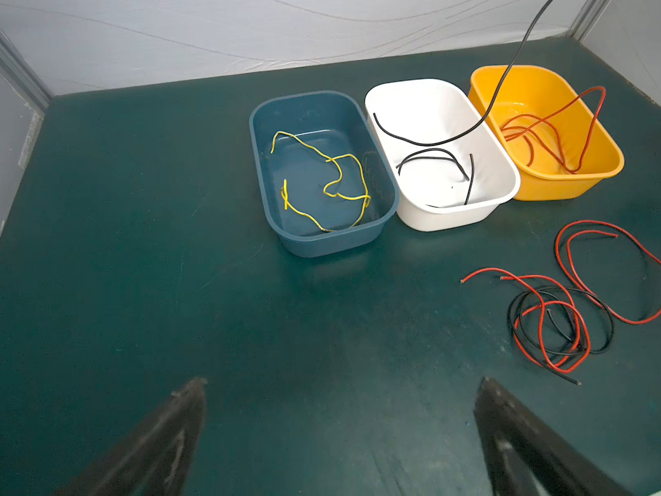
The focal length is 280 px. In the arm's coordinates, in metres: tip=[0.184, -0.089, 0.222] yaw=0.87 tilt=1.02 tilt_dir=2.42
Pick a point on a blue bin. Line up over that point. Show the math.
Blue bin: at (322, 116)
Where the gripper would land: (329, 415)
Error right in the image ≈ -0.013 m
Error up in the image ≈ 0.396 m
Image right, in the arm's axes = (cos(yaw), sin(yaw)) = (cos(0.87), sin(0.87)) = (0.645, 0.764)
Image up, in the arm's axes = (-sin(yaw), cos(yaw)) = (-0.764, 0.645)
Move = error right · image right + error up · image up = -0.013 · (0.645, 0.764) + 0.396 · (-0.764, 0.645) = (-0.311, 0.245) m
Target = tip + move = (0.184, -0.089) + (-0.311, 0.245) = (-0.127, 0.156) m
Distance to move = √((-0.311)² + 0.245²) = 0.396 m
Lined up before the move (within 0.02 m)? 0.396 ≥ 0.02, so no
